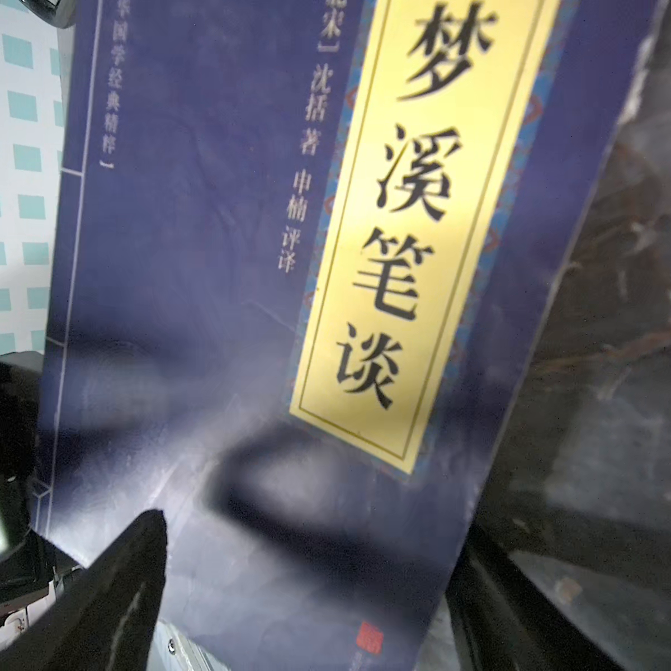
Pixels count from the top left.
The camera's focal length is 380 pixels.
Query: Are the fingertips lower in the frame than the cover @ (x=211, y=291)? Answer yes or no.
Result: Yes.
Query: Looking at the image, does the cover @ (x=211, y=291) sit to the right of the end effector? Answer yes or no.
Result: no
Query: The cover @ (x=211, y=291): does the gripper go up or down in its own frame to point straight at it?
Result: Go up.
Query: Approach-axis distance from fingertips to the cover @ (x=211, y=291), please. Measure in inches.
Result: The cover @ (x=211, y=291) is 0.9 in ahead.
